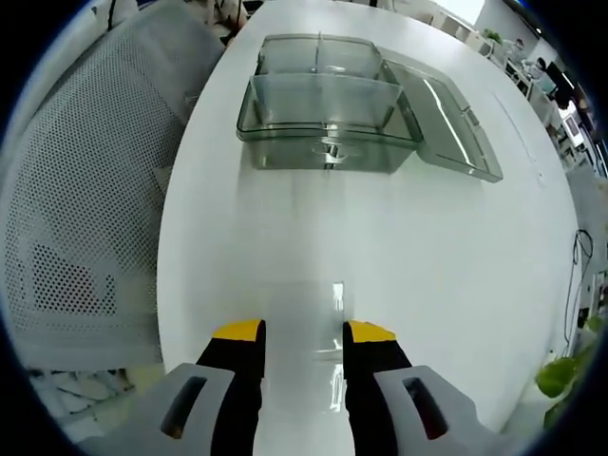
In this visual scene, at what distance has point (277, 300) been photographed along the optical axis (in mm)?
123

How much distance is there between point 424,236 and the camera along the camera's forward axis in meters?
0.14

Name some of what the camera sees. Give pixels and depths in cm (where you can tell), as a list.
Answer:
- box (328, 123): 15.4 cm
- mesh chair (85, 190)

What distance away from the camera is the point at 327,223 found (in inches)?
5.35

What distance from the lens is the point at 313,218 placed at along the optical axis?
0.14m

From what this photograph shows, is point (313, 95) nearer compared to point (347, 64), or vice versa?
point (313, 95)

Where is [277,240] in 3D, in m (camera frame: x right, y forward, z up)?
(-0.018, 0.133, -0.005)

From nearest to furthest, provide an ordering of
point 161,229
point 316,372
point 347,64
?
point 316,372
point 161,229
point 347,64

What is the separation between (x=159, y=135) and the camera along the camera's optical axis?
0.497 ft

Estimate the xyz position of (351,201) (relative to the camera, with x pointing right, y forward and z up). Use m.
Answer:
(0.034, 0.140, 0.022)

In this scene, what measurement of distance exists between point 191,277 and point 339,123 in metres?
0.17

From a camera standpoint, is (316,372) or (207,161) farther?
(207,161)

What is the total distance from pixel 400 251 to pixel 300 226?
0.07 m

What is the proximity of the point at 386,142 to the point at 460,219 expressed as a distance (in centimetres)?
10.5

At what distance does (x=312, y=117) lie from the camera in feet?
0.49

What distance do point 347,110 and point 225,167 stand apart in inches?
4.29

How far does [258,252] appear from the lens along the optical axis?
0.428 feet

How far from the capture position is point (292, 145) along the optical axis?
111mm
